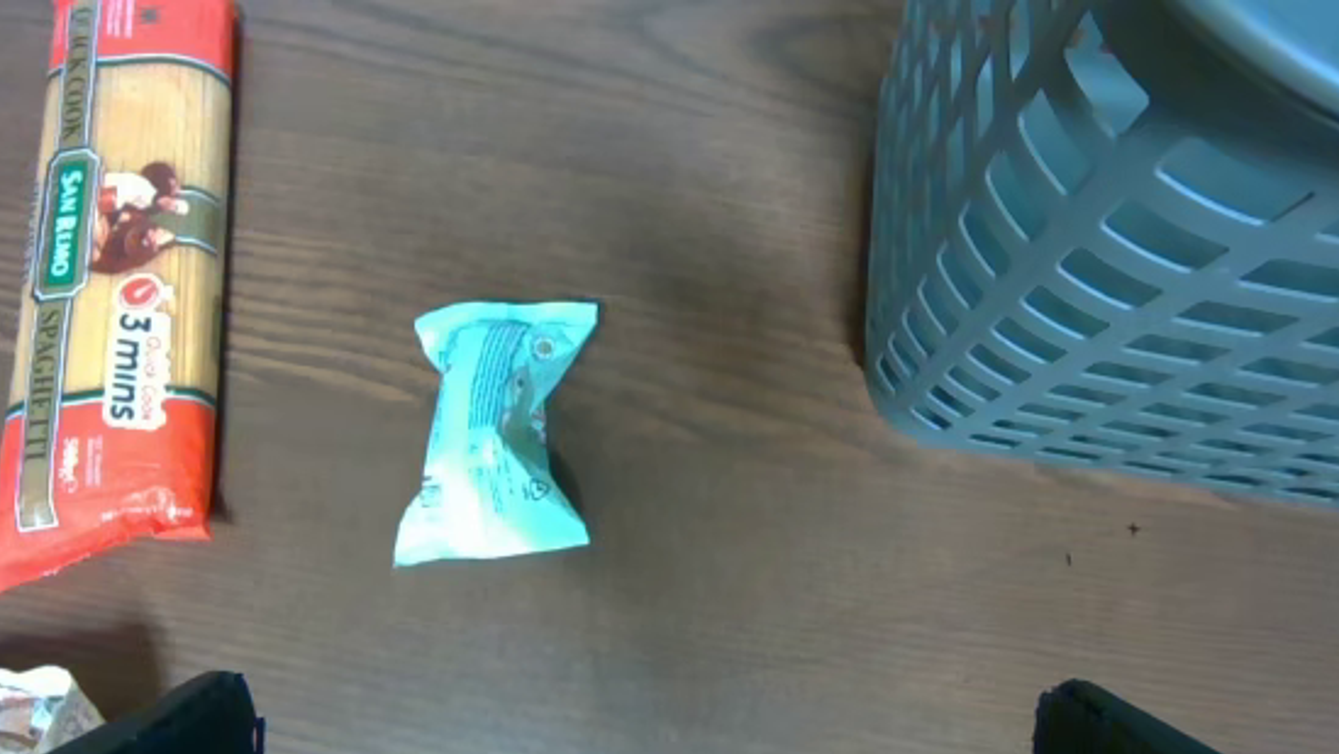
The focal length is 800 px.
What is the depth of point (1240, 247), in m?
0.172
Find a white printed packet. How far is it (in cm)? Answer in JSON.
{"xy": [489, 511], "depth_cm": 32.4}
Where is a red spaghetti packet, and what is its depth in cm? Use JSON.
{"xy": [110, 416], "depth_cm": 33.1}
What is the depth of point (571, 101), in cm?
44.0
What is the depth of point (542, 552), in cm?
36.0
